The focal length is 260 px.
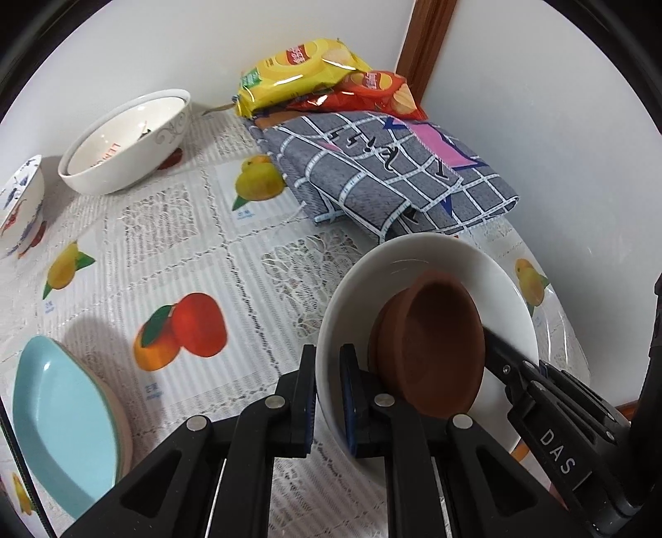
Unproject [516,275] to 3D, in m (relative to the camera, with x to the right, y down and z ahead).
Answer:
(0.229, -0.015, 0.245)

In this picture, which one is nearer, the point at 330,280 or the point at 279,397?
the point at 279,397

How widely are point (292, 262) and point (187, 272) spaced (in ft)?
0.29

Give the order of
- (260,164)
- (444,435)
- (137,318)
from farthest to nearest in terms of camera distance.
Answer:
(260,164), (137,318), (444,435)

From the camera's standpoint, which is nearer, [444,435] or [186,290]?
[444,435]

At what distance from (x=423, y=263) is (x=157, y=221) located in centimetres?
23.7

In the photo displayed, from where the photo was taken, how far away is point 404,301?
98 mm

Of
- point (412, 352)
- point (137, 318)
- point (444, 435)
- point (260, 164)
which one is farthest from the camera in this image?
point (260, 164)

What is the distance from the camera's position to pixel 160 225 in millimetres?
203

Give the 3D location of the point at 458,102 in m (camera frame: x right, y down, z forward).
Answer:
(0.263, -0.372, 0.358)

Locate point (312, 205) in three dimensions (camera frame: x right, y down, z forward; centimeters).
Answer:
(-1.3, -7.0, 20.8)

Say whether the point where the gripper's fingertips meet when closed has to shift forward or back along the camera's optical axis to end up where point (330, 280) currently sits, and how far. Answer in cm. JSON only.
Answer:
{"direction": "forward", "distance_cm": 7.3}

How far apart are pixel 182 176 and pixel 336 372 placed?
0.26 meters

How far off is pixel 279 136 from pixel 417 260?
184mm

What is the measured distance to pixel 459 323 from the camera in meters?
0.12

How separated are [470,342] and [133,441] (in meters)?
0.24

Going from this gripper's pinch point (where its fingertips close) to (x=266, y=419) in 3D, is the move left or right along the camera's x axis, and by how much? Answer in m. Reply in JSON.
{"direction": "left", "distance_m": 0.018}

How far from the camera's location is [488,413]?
11.2 cm

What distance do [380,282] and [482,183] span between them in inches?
9.53

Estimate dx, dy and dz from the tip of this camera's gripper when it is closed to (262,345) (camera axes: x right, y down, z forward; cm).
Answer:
(-4.6, 0.6, 4.4)

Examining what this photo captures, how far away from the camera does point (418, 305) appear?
12.3 cm

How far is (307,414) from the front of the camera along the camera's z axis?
0.07 metres

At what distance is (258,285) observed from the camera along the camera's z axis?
0.19 metres

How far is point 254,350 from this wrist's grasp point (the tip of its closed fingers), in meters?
0.07

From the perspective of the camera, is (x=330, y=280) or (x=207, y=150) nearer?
(x=330, y=280)

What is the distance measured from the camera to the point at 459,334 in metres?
0.12

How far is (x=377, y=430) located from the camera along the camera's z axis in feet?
0.22
